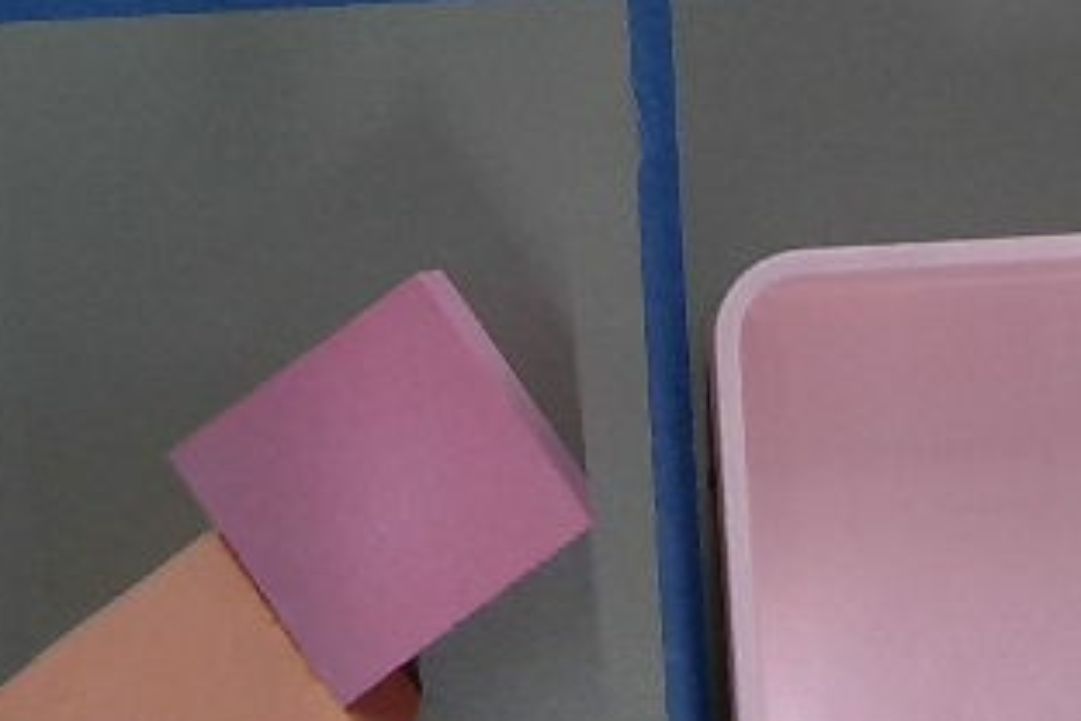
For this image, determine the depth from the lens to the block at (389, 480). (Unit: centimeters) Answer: 31.1
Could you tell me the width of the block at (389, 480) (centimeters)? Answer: 6.2
